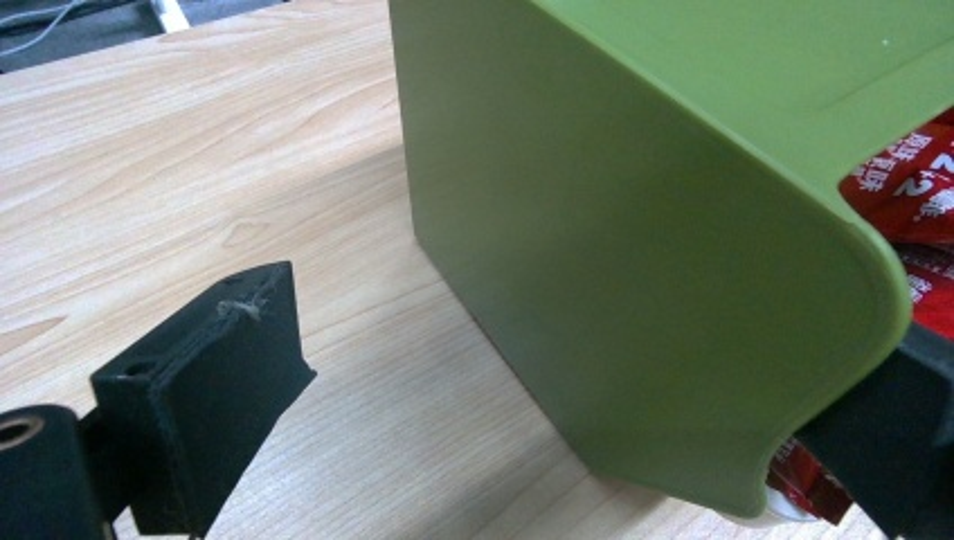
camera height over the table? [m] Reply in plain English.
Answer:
It's 0.172 meters up.
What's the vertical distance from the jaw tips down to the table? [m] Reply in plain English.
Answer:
I'd estimate 0.075 meters.
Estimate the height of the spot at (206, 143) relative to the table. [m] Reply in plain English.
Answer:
Its height is 0.000 meters.
